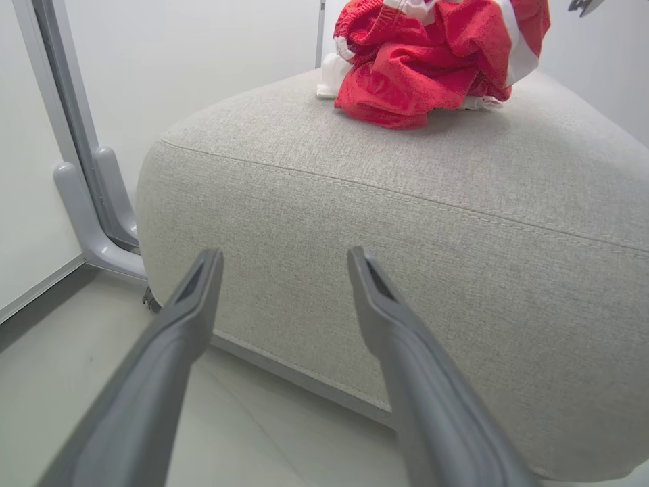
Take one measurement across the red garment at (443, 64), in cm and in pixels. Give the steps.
Physical span ≈ 15.5 cm
Edges: (351, 64), (537, 64)
Span in pixels = 537 − 351 = 186 px
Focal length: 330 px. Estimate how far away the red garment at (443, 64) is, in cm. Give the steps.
Distance from the camera = focal length × physical span ÷ span in pixels = 330 × 15.5 ÷ 186 = 27.5 cm
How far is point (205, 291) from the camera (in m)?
0.088
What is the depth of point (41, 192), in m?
0.492
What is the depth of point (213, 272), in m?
0.096
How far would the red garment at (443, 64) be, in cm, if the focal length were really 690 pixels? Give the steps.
Distance from the camera = focal length × physical span ÷ span in pixels = 690 × 15.5 ÷ 186 = 57.5 cm
